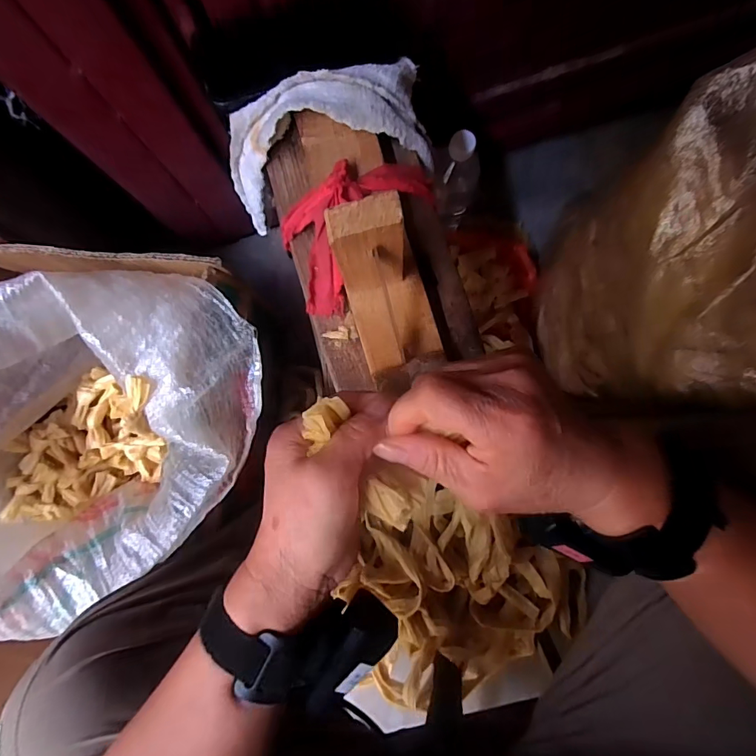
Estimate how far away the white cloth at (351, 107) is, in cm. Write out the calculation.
Endpoints: (231, 173), (412, 103)
True span ≈ 17.1 cm
Apparent span = sqrt((412 - 231)^2 + (173 - 103)^2) = 194 px
Focal length ≈ 430 px
Distance from the camera = focal length * true span / apparent span = 430 * 17.1 / 194 = 37.9 cm
